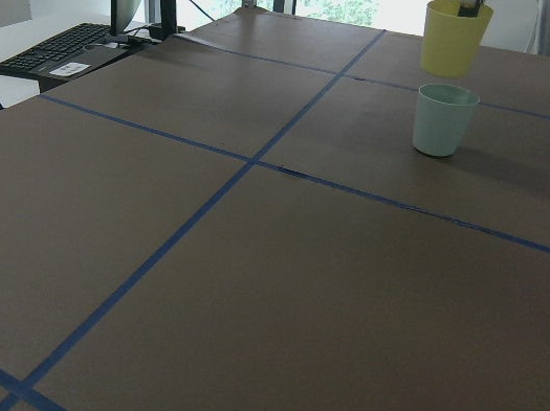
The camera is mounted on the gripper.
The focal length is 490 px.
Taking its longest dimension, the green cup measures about 4.2 in.
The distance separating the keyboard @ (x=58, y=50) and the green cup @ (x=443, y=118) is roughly 36.4 in.
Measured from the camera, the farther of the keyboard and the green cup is the keyboard.
